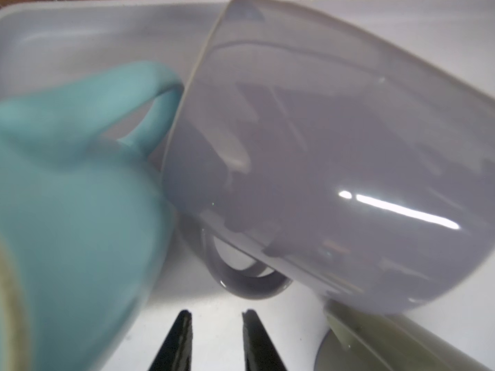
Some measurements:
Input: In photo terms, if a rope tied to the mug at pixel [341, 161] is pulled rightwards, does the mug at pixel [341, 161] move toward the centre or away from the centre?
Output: away from the centre
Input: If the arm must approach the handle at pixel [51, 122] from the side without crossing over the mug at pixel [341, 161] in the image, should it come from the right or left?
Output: left
